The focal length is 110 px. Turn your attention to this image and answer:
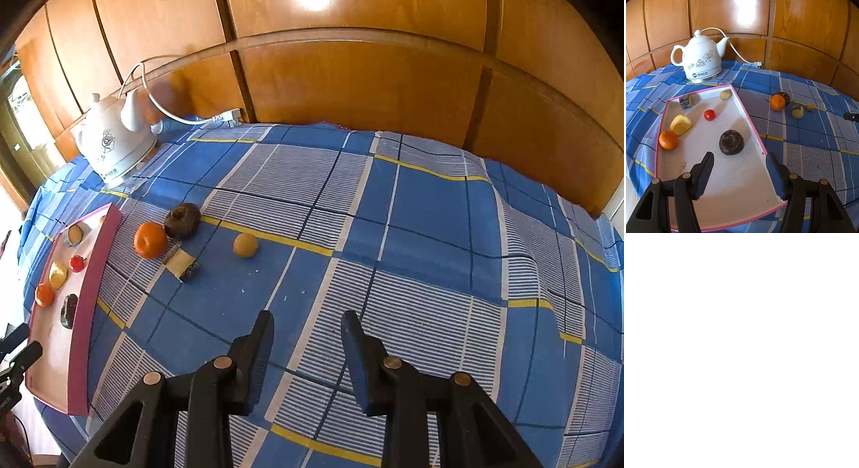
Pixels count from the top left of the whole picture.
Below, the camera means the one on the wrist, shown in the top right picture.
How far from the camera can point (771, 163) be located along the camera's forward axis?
0.303 ft

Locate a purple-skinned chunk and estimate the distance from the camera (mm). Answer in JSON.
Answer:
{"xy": [685, 101], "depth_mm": 246}

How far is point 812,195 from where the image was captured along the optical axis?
53 mm

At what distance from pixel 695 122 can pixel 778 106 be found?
202 mm

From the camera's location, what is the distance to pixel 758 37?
399 mm

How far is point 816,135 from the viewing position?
231mm

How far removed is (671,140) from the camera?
170 mm

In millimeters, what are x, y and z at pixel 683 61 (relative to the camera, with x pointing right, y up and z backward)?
(-219, 211, -330)

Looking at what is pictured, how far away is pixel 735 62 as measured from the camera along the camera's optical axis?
0.503m

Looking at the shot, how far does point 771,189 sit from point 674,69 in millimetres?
698

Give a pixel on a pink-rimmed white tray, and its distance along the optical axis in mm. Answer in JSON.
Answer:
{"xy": [751, 123], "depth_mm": 203}

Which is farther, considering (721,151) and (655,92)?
(655,92)

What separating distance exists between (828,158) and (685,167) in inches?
12.10

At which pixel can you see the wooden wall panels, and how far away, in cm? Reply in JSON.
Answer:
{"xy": [803, 41], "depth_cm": 35.3}

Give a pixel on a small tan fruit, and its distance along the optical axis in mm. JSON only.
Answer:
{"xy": [725, 94], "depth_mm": 279}

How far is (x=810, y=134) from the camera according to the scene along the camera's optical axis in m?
0.233

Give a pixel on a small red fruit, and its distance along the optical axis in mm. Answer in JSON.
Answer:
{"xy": [710, 115], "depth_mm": 227}

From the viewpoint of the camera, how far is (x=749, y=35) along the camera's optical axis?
0.401 meters

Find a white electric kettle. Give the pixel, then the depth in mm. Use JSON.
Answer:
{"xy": [701, 60], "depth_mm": 316}

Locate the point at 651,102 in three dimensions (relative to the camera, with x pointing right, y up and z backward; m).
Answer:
(-0.328, 0.059, -0.295)

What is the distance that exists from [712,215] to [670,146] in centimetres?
14.0

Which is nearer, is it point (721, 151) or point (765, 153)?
point (765, 153)

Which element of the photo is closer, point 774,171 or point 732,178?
point 774,171
